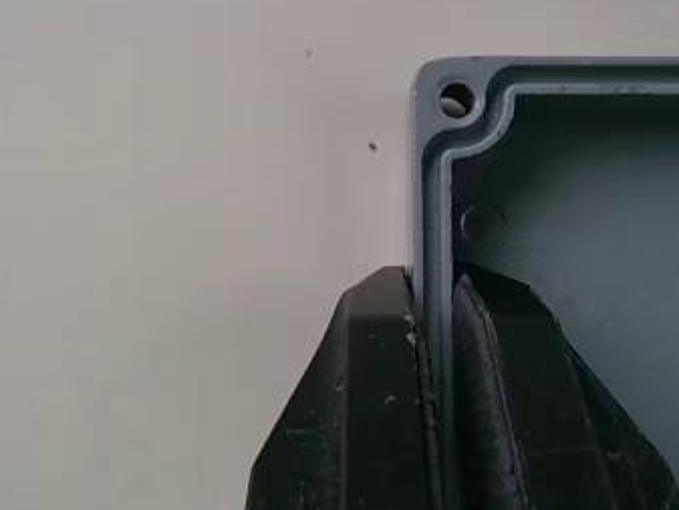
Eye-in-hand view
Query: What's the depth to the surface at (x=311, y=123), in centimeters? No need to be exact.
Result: 12 cm
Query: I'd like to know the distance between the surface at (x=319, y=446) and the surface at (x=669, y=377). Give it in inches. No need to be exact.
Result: 2 in
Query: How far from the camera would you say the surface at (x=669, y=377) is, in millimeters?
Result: 99 mm
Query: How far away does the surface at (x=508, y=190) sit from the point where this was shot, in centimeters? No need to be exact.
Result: 10 cm
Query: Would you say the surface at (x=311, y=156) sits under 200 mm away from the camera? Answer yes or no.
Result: yes
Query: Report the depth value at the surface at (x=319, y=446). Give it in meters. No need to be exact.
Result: 0.07 m
